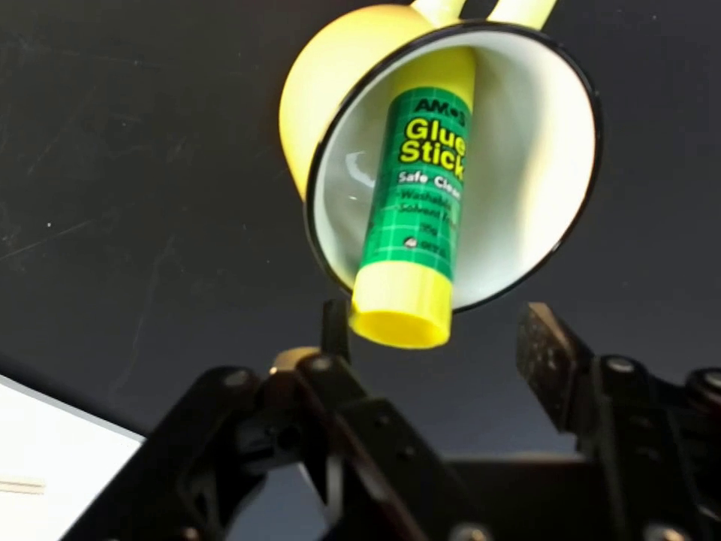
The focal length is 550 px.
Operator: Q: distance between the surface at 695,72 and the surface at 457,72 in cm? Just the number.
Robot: 15.7
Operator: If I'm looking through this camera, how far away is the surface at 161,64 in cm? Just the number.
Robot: 20.2
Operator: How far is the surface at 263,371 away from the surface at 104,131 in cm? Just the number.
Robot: 14.4
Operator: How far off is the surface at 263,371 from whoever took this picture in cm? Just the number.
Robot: 29.2
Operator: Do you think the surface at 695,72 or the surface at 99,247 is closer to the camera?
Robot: surface at 99,247
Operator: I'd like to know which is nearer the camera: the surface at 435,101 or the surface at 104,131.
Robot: surface at 435,101
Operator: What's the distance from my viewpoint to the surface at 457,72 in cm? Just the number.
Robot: 18.3
